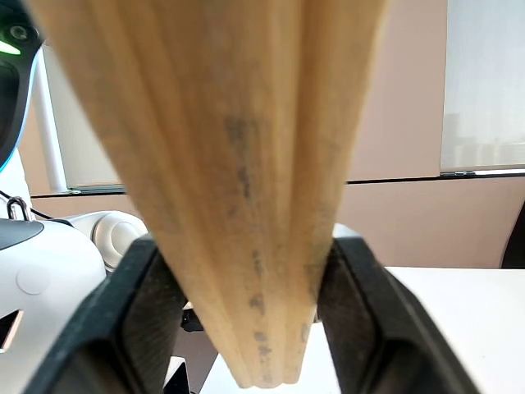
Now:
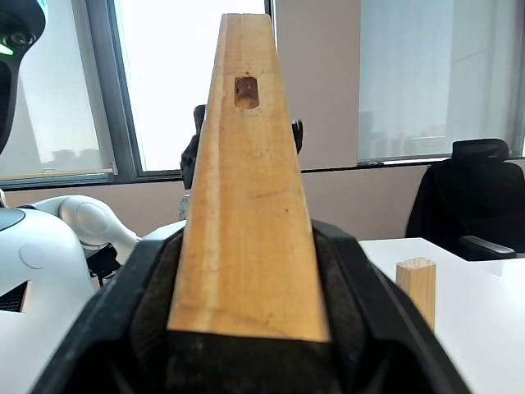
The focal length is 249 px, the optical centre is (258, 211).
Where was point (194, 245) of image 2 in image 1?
moved
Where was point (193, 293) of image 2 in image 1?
moved
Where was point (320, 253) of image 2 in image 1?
on the gripper
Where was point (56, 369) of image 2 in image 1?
on the gripper
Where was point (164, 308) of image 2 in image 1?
on the gripper
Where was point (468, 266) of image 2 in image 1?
out of view
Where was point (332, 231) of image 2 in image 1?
on the gripper
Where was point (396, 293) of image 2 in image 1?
on the gripper
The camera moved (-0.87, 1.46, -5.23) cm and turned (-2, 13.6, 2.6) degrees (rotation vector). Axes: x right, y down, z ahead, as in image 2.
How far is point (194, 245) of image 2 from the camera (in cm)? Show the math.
Match in image 1: it moved, so can't triangulate
Depth ≈ 7.6 cm
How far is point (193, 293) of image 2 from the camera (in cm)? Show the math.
Match in image 1: it moved, so can't triangulate
Depth ≈ 6.8 cm
